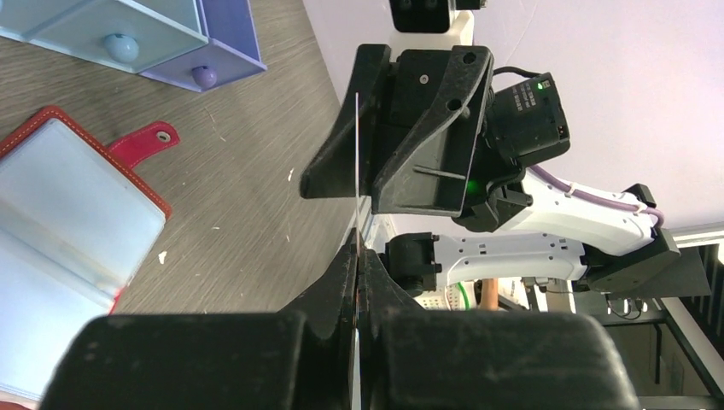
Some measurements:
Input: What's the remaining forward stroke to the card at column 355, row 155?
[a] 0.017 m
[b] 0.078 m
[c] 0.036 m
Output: b
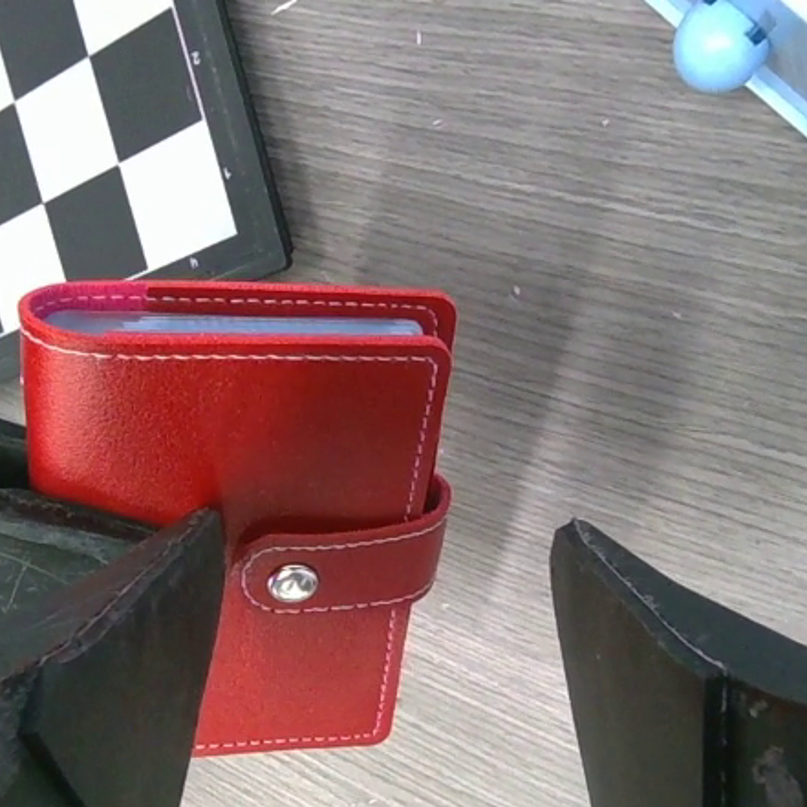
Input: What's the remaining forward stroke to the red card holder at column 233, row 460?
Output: 0.006 m
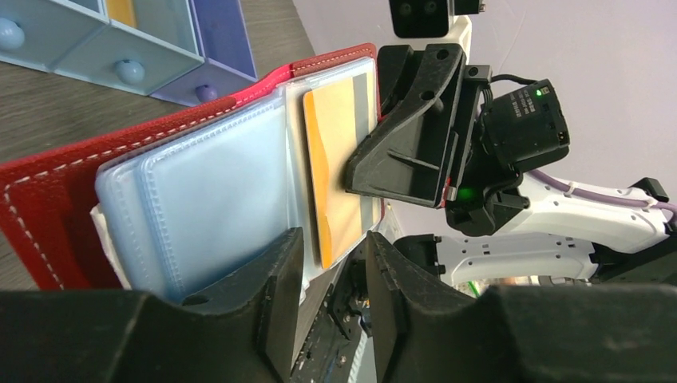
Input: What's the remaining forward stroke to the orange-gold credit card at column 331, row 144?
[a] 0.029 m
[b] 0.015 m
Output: a
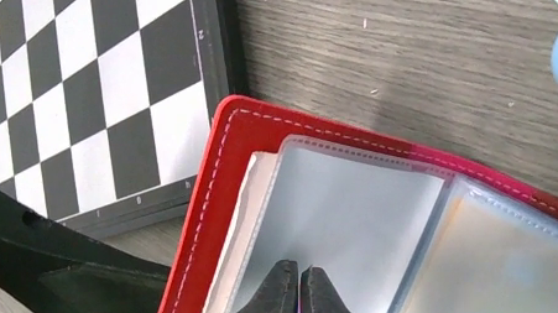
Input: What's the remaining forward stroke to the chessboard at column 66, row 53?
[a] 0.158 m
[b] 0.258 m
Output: a
